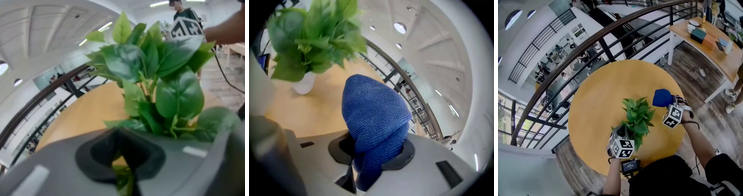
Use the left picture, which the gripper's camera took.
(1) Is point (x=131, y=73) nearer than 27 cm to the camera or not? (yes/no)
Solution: yes
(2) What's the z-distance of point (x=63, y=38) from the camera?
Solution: about 255.2 cm
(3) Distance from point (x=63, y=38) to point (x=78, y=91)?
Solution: about 442.0 cm
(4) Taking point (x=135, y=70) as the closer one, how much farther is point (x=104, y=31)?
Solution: about 320.4 cm
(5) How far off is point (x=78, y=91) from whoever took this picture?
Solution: about 76.8 cm
